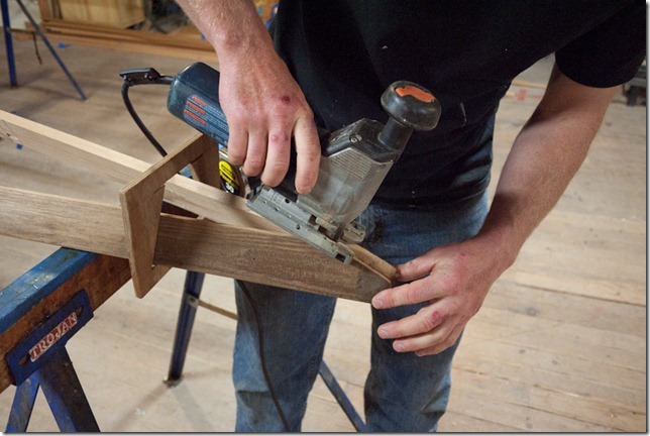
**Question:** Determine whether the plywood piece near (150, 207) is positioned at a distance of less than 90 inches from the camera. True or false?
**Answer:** True

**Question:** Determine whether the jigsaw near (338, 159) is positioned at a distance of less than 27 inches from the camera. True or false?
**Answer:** False

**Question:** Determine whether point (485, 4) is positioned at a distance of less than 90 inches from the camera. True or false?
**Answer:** True

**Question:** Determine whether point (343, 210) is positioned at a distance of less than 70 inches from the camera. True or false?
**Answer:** True

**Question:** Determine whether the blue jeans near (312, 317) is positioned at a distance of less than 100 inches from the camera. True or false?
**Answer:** True

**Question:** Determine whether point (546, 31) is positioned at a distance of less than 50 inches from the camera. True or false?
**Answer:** True

